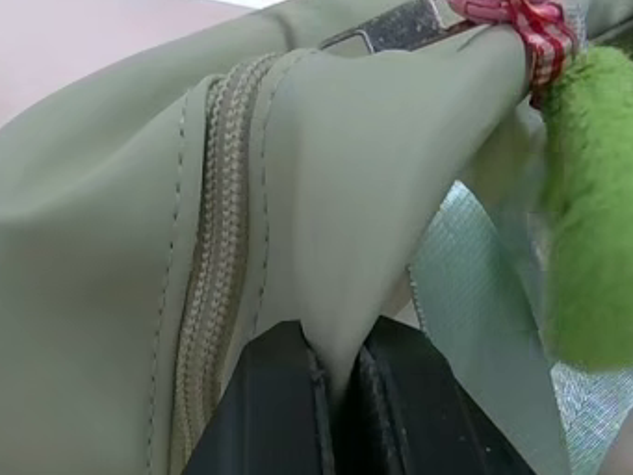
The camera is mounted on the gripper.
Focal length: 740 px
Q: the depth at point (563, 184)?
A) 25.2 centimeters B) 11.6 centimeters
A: B
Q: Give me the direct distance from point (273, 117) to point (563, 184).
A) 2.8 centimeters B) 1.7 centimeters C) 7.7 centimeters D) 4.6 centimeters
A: D
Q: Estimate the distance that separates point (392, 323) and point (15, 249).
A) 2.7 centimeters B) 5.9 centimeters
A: B
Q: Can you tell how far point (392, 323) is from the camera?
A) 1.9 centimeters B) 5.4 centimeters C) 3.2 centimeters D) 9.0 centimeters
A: D
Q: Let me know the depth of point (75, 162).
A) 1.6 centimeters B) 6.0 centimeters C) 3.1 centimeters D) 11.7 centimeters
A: D
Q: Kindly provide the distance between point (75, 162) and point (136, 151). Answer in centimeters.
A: 1.4 centimeters
